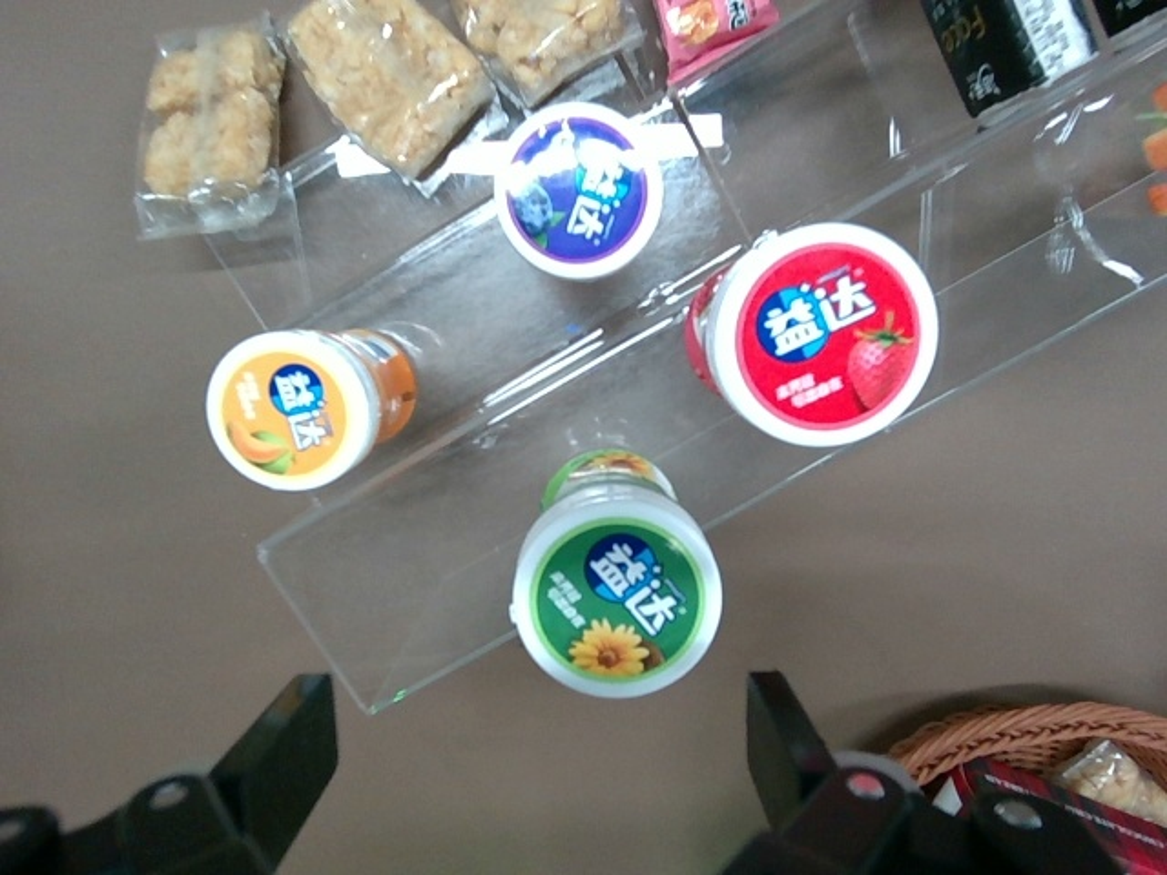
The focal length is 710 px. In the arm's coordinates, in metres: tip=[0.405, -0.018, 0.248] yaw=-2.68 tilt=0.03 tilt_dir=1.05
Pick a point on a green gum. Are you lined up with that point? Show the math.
Green gum: pixel (617, 586)
Spot straight below the gripper: (556, 629)
Error right in the image ≈ 0.016 m
Error up in the image ≈ 0.011 m
Image right, in the arm's axes = (cos(yaw), sin(yaw)) = (cos(-2.68), sin(-2.68)) = (-0.895, -0.445)
Image up, in the arm's axes = (-sin(yaw), cos(yaw)) = (0.445, -0.895)
Move = error right * image right + error up * image up = 0.016 * (-0.895, -0.445) + 0.011 * (0.445, -0.895) = (-0.009, -0.017) m
Goal = tip + move = (0.405, -0.018) + (-0.009, -0.017) = (0.396, -0.035) m
Distance to move = sqrt((-0.009)^2 + (-0.017)^2) = 0.019 m
Lined up (within 0.02 m)? 0.019 < 0.02, so yes
